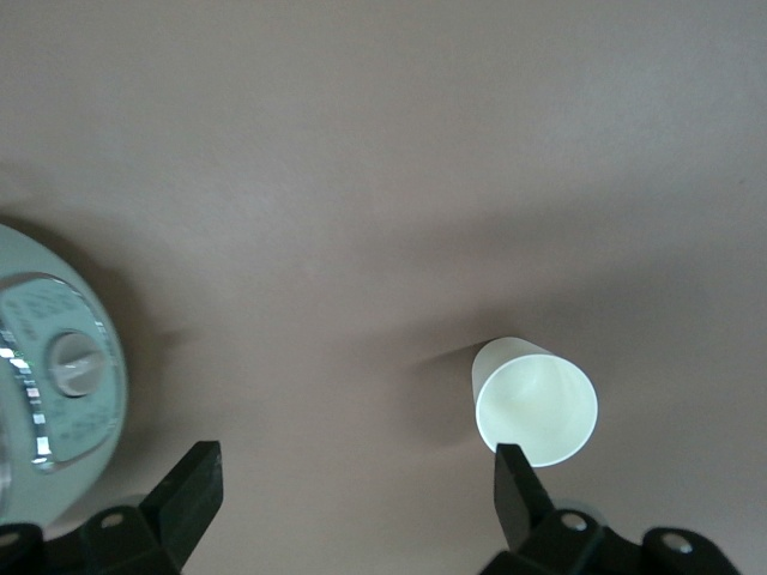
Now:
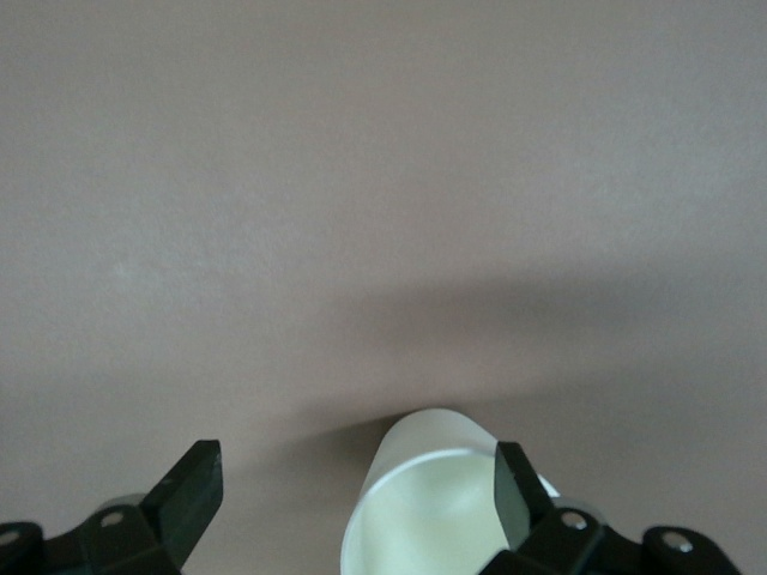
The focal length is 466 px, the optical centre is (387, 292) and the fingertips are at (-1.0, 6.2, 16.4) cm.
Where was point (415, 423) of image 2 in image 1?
[491, 347]
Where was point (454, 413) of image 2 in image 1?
[516, 338]
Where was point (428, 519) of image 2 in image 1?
[510, 401]
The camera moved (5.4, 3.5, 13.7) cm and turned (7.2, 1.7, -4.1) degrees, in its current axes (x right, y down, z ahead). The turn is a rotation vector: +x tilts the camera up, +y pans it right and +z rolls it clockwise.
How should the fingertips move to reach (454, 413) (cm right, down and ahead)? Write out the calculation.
In image 1: (516, 338)
Lens distortion: small
With the camera's turn undone = (516, 338) rotated by (-7.2, -1.7, 4.1) degrees = (498, 406)
Parallax in x = 498 - 454 = 44 px
Pixels from centre = 498 - 387 = 111 px
Depth = (focal length * move right - pixels from centre * move ahead) / parallax = (466 * 5.4 - 111 * 13.7) / 44 = (2516.4 - 1520.7) / 44 = 995.7 / 44 = 22.6 cm
Right of the camera = (x - centre x) * depth / focal length = (454 - 387) * 22.6 / 466 = 3.2 cm
Down from the camera = (y - centre y) * depth / focal length = (413 - 292) * 22.6 / 466 = 5.9 cm
From the fingertips = (right, down, depth) - fingertips = (3.2, 5.9, 22.6) - (-1.0, 6.2, 16.4) = (4.2, -0.3, 6.2) cm
Is that point where the fingertips would close? no
